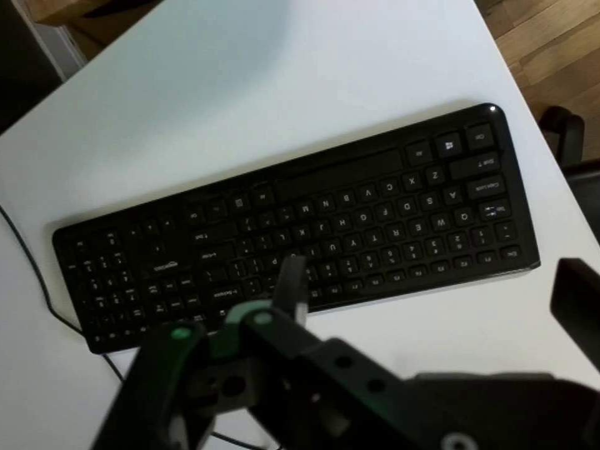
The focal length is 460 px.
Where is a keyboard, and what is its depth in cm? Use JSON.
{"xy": [400, 208], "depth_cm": 37.8}
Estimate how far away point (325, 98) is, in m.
0.387
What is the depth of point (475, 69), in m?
0.358
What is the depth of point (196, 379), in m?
0.102
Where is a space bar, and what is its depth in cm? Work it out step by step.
Pixel: (341, 175)
Edge pixels: (277, 192), (400, 158)
Span in pixels = √((400 - 277)² + (192 - 158)²) = 128 px
Physical span ≈ 11.0 cm
Depth = focal length × physical span / span in pixels = 460 × 11.0 / 128 = 39.5 cm
